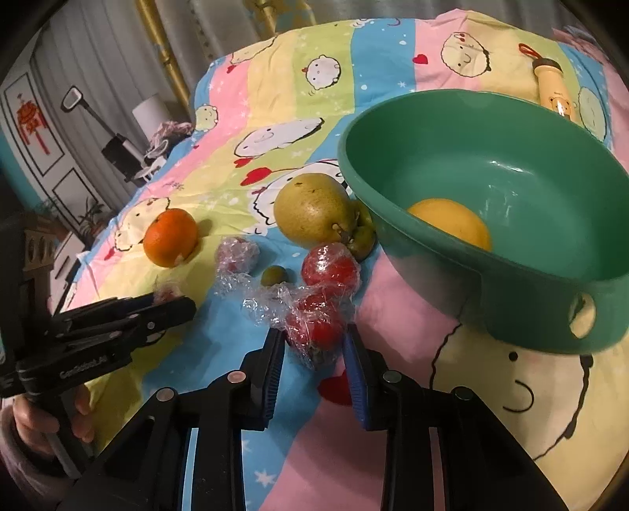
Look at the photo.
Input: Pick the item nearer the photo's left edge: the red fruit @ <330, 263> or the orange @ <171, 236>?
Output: the orange
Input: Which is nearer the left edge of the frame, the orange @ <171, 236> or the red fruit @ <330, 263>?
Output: the orange
